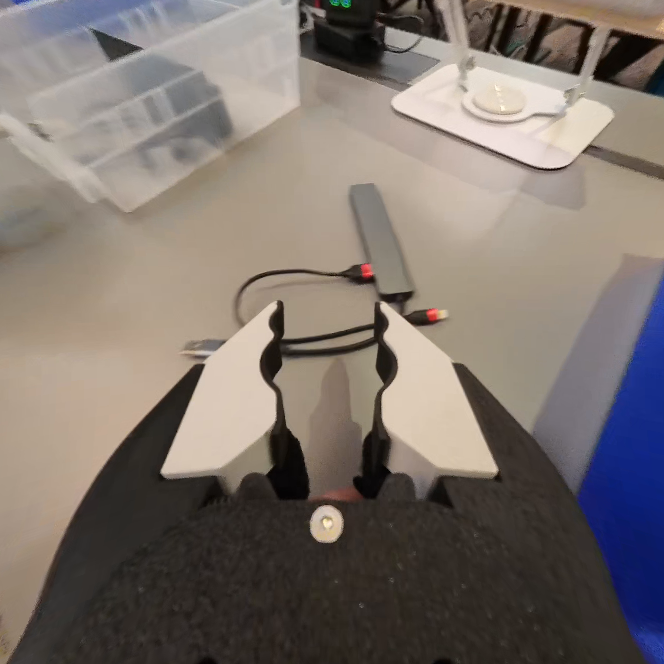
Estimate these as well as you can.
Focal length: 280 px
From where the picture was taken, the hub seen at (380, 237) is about 10 inches away.
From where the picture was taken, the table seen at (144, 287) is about 9 inches away.
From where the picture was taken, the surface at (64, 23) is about 12 inches away.
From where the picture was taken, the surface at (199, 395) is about 3 inches away.
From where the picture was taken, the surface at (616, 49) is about 52 inches away.
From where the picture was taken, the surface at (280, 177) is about 12 inches away.
